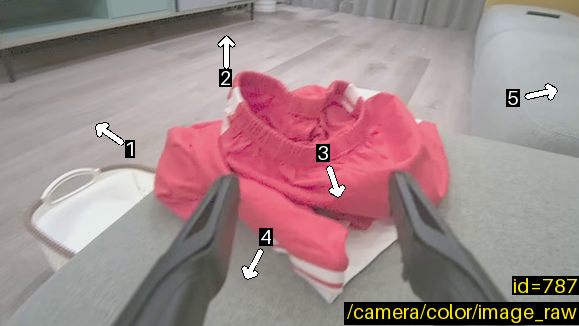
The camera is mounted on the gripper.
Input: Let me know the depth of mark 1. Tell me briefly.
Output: About 130.0 cm.
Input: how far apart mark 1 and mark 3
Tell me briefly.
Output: 124.5 cm or so.
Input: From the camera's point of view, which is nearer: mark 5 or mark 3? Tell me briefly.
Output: Closer: mark 3
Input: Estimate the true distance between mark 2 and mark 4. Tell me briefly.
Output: That's roughly 240.6 cm.
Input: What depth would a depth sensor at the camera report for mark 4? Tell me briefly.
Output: It's 27.2 cm away.
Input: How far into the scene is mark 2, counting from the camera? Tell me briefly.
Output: Estimated at 247.1 cm.
